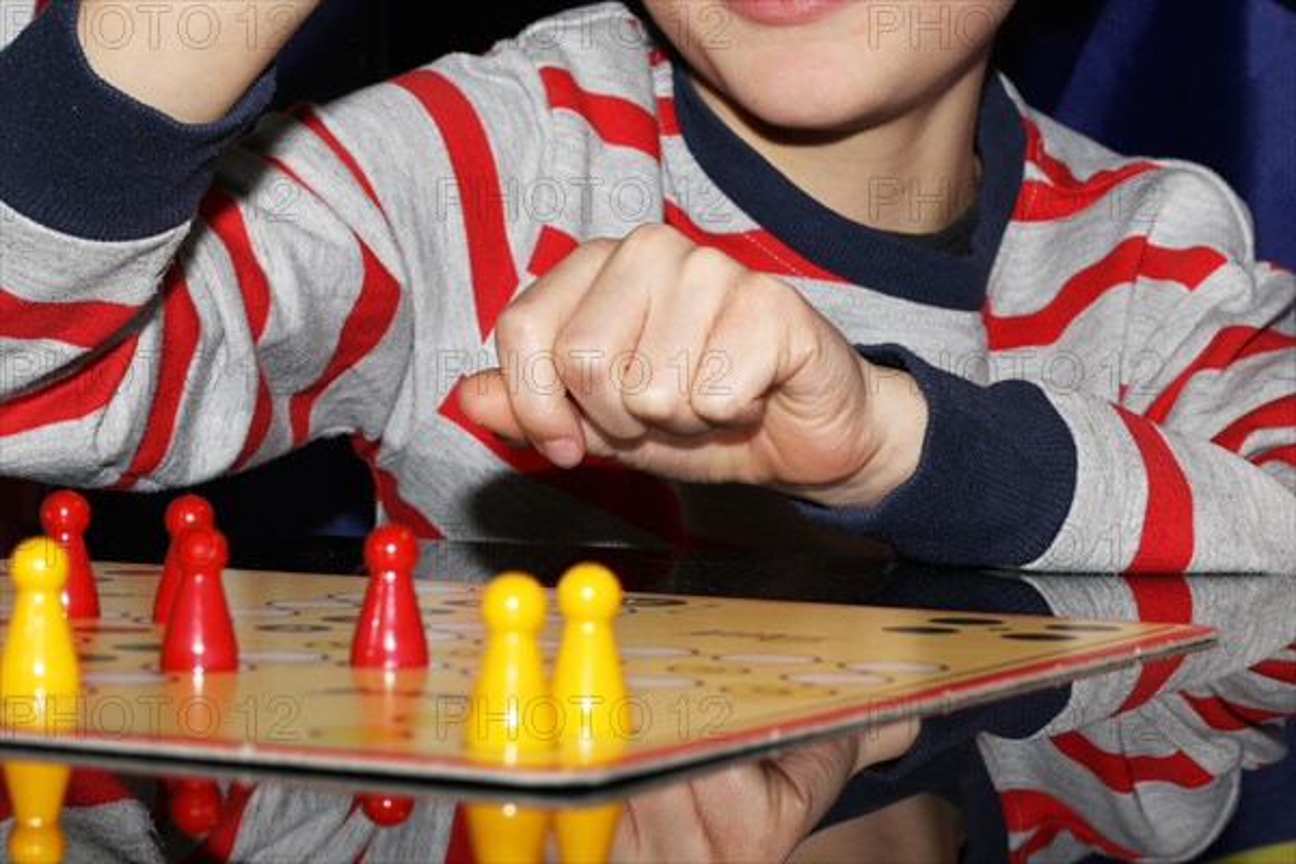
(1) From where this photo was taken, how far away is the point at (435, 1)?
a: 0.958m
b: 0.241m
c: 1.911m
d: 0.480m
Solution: a: 0.958m
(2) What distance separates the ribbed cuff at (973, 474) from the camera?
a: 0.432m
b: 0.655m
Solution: b: 0.655m
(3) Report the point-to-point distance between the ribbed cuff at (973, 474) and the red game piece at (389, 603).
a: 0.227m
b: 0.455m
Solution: a: 0.227m
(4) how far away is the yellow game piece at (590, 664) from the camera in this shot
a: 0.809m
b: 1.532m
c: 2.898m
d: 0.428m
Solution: d: 0.428m
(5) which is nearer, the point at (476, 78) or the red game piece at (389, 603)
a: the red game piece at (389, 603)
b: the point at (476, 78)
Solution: a: the red game piece at (389, 603)
